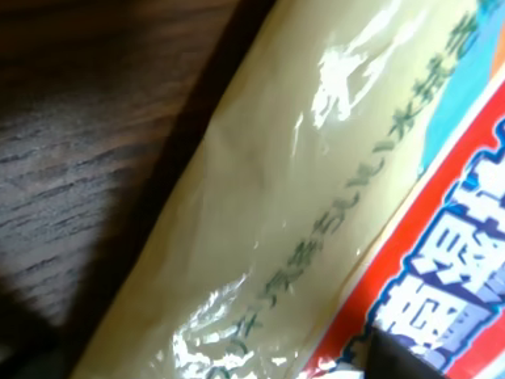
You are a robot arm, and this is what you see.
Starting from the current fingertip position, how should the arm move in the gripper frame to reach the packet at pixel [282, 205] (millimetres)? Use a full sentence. For the jaws to reach the packet at pixel [282, 205], they need to travel 15 mm right, 38 mm up and 1 mm back.
